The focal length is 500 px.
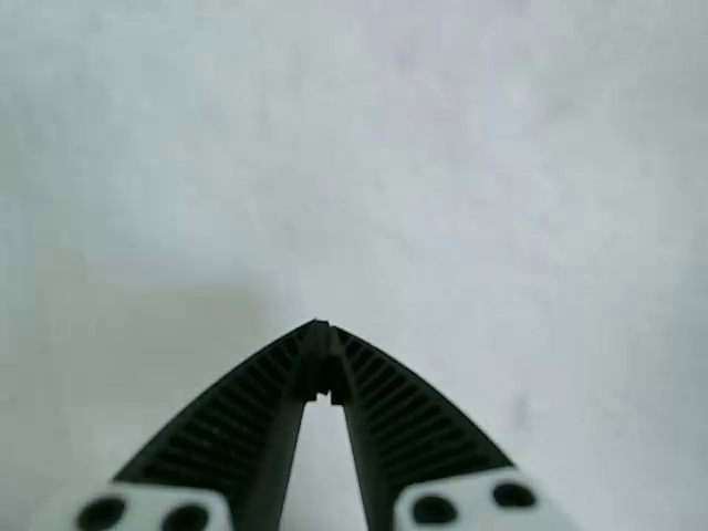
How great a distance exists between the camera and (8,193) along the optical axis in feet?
0.55

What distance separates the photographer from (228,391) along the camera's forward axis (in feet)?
0.33

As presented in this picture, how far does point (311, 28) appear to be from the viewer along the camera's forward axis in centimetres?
15.8

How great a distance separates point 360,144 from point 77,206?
95 mm

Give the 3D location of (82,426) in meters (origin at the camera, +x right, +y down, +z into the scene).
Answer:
(-0.090, 0.053, 0.165)

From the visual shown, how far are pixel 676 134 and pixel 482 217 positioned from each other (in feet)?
0.20

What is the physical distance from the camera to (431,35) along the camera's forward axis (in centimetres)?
15.5

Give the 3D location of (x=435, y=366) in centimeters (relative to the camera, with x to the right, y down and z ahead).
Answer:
(2.5, 3.2, 15.7)

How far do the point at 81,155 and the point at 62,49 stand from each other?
0.04 m

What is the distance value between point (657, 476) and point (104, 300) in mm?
183

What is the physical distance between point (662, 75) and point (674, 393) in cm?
9.6

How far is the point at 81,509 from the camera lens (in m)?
0.07

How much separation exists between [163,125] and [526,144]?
11.5 centimetres

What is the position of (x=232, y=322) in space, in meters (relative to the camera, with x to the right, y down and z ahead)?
(-0.039, 0.019, 0.161)

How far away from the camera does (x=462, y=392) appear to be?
156 mm

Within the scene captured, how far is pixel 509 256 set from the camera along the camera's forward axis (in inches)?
6.09

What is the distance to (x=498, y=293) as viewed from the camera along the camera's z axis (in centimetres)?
15.5

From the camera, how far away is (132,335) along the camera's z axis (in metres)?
0.16
